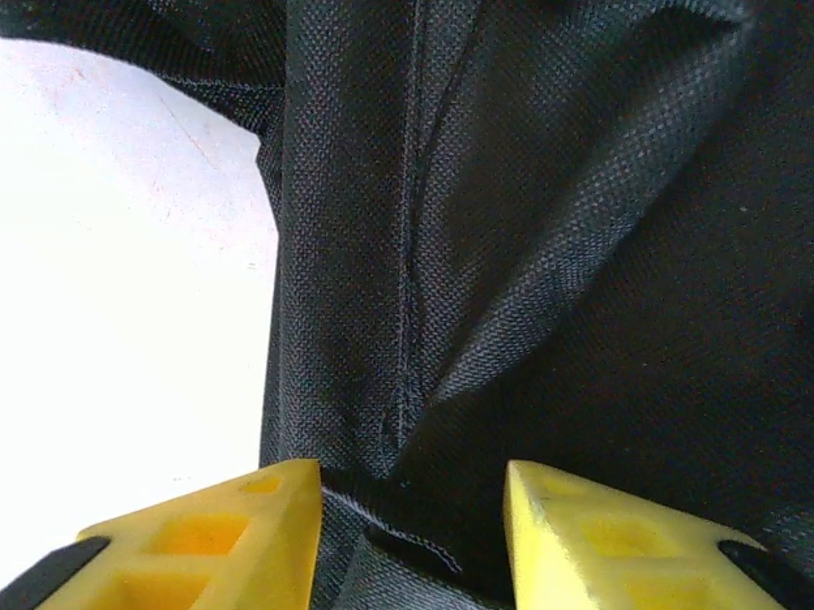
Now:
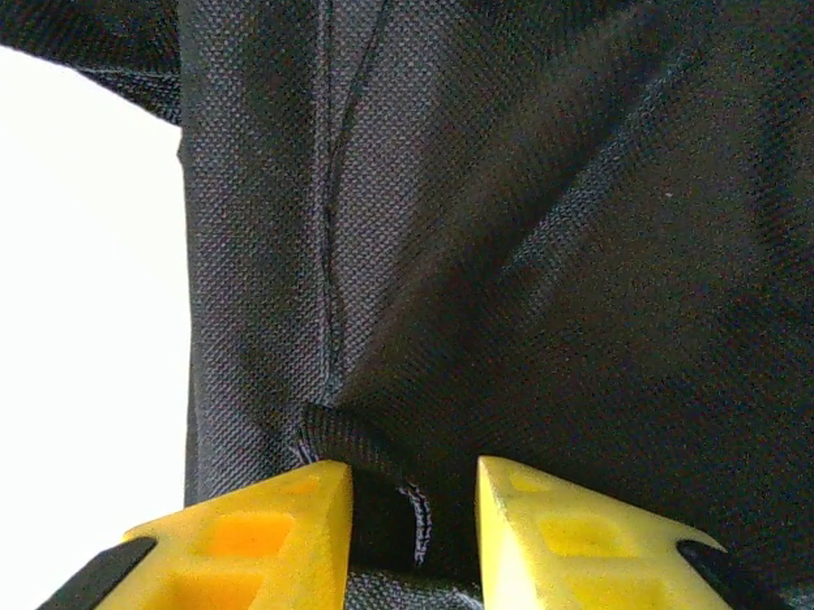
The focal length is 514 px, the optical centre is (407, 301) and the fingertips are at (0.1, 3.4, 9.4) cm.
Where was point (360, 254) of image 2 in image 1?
[441, 254]
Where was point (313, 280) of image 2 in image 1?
[396, 277]
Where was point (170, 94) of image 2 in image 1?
[251, 104]
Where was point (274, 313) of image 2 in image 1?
[359, 307]
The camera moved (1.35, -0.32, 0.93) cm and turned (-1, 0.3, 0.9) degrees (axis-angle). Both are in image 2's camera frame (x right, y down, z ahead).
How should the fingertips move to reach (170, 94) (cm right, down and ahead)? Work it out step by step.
Same point in image 1: (251, 104)
Lens distortion: small
Without the rotation = (251, 104) rotated by (1, -0.3, -0.9) degrees = (244, 96)
Disparity in x = 244 - 170 = 74 px
Pixels from centre = 244 - 407 = -163 px
Depth = (focal length · move right - pixels from centre · move ahead) / disparity = (514 · 1.35 - (-163) · 0.93) / 74 = (693.9 - (-151.59)) / 74 = 845.49 / 74 = 11.4 cm
Right of the camera = (x - centre x) · depth / focal length = (170 - 407) · 11.4 / 514 = -5.3 cm
Down from the camera = (y - centre y) · depth / focal length = (94 - 301) · 11.4 / 514 = -4.6 cm
Offset = (right, down, depth) - fingertips = (-5.3, -4.6, 11.4) - (0.1, 3.4, 9.4) = (-5.4, -8.0, 2.0) cm
Between the fingers? no
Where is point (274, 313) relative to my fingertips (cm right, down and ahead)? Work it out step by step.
Same point in image 1: (359, 307)
Lens distortion: small
Without the rotation = (359, 307) rotated by (1, -0.3, -0.9) degrees = (356, 299)
Disparity in x = 356 - 274 = 82 px
Pixels from centre = 356 - 407 = -51 px
Depth = (focal length · move right - pixels from centre · move ahead) / disparity = (514 · 1.35 - (-51) · 0.93) / 82 = (693.9 - (-47.43)) / 82 = 741.33 / 82 = 9.0 cm
Right of the camera = (x - centre x) · depth / focal length = (274 - 407) · 9.0 / 514 = -2.3 cm
Down from the camera = (y - centre y) · depth / focal length = (313 - 301) · 9.0 / 514 = 0.2 cm
Offset = (right, down, depth) - fingertips = (-2.3, 0.2, 9.0) - (0.1, 3.4, 9.4) = (-2.4, -3.2, -0.4) cm
Between the fingers? no
